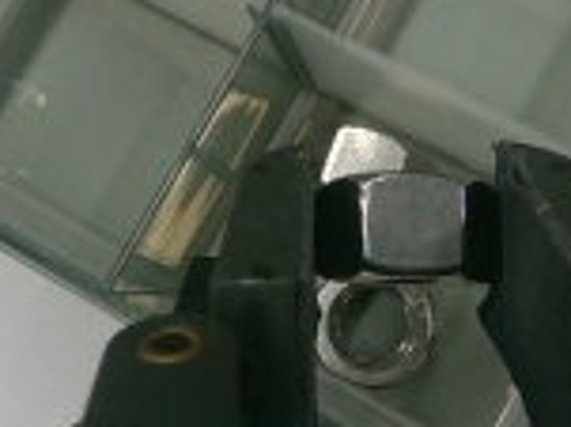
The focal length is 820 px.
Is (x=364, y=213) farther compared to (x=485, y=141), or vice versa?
(x=485, y=141)

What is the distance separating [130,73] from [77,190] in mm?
26

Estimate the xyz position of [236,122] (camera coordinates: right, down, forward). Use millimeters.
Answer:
(-8, -15, 134)

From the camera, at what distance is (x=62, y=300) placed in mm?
165

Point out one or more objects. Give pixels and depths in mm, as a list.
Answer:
- shiny hex nut (402,217): 84 mm

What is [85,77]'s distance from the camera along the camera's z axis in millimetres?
168

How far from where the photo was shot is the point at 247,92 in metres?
0.130

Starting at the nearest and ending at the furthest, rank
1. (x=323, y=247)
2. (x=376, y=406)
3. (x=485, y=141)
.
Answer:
1. (x=323, y=247)
2. (x=485, y=141)
3. (x=376, y=406)

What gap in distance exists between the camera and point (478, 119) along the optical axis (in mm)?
117

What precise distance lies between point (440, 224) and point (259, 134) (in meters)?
0.070

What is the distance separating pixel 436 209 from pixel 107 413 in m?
0.038

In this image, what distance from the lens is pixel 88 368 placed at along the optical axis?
0.163m

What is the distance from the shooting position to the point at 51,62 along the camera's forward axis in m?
0.169

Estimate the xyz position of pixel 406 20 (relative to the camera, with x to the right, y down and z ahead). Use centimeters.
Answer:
(2.4, -3.8, 15.7)

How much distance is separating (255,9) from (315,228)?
0.048m

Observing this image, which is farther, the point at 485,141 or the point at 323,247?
the point at 485,141

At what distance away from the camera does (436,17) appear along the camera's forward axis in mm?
156

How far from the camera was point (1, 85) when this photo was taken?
6.70 inches
